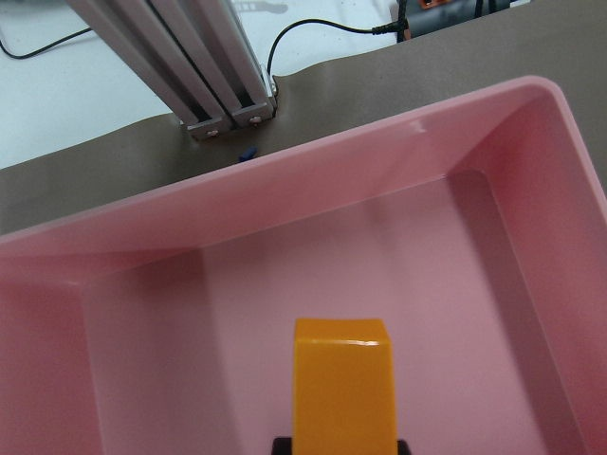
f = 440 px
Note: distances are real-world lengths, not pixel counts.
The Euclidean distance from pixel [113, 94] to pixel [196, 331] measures 31.4 centimeters.
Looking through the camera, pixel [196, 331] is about 30.6 centimeters away.
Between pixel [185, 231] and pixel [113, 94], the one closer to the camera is pixel [185, 231].
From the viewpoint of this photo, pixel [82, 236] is 24.6 centimeters away.
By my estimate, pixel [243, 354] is 29.8 centimeters from the camera.
